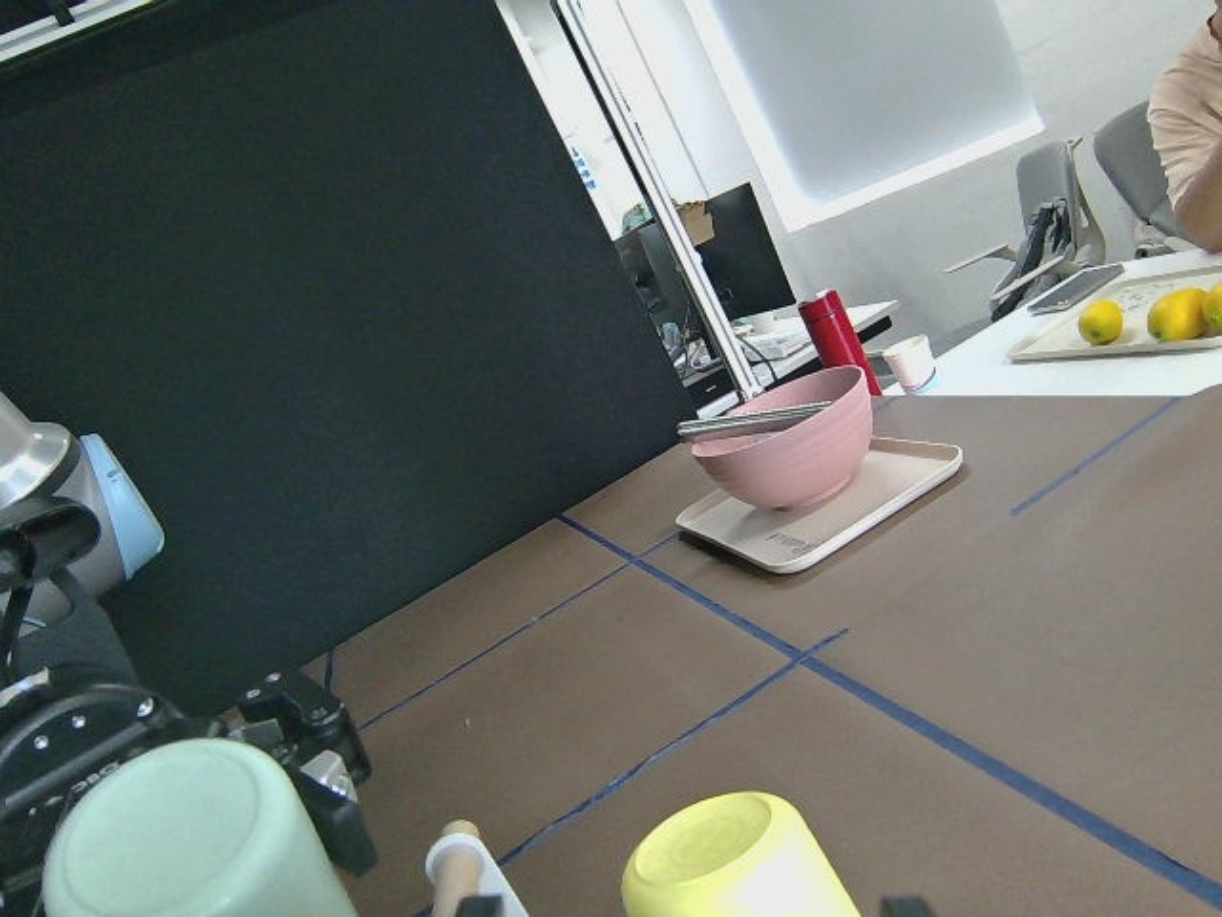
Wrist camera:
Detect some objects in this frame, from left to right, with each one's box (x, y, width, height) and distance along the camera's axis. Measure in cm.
beige tray: [676, 437, 286, 136], 87.9 cm
metal chopstick: [676, 401, 155, 40], 91.6 cm
pink bowl: [691, 365, 182, 143], 85.4 cm
red thermos bottle: [798, 290, 84, 105], 133.9 cm
white paper cup: [882, 334, 54, 60], 137.1 cm
beige tray: [1008, 267, 214, 94], 133.3 cm
yellow lemon: [1077, 300, 48, 46], 121.8 cm
yellow lemon: [1148, 288, 59, 54], 108.7 cm

